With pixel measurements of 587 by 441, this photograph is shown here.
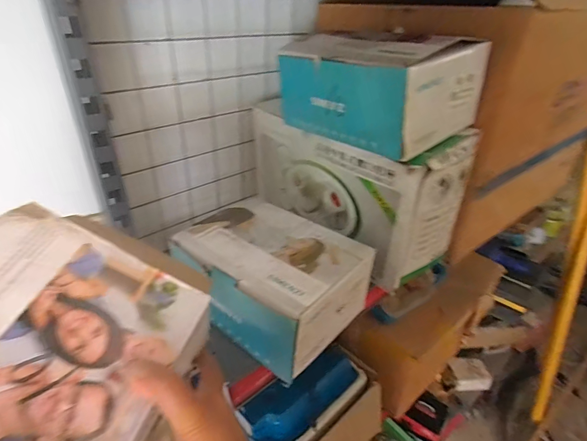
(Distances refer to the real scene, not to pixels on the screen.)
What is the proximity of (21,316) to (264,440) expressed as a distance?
0.514m

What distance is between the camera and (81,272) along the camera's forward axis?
0.813 feet

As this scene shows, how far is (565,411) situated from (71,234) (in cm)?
192.0

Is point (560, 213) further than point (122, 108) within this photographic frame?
Yes

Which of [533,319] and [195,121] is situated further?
[533,319]

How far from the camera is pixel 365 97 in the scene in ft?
1.246

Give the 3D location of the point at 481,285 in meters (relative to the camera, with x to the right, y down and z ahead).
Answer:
(0.481, 0.166, 0.910)

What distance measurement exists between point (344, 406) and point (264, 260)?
0.434 metres

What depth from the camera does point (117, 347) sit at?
0.234m

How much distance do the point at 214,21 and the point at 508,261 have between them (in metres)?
1.231

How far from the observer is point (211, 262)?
38.9 centimetres

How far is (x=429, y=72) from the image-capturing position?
35.2 centimetres

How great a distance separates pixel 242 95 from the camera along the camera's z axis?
586 millimetres

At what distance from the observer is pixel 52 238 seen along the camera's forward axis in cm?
25.3

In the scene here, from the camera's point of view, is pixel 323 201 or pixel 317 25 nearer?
pixel 323 201

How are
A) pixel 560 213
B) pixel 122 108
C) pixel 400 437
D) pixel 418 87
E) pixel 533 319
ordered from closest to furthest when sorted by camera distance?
pixel 418 87, pixel 122 108, pixel 400 437, pixel 560 213, pixel 533 319

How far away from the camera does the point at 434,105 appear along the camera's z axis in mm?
384

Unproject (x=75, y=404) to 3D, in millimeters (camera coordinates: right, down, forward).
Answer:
(-131, 111, 212)

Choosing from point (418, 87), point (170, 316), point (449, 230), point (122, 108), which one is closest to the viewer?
point (170, 316)

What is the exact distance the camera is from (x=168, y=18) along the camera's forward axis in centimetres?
46.4

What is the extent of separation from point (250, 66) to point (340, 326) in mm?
422

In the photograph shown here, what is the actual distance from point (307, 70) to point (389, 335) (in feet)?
1.852

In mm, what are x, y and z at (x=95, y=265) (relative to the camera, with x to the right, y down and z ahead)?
(-143, 32, 253)
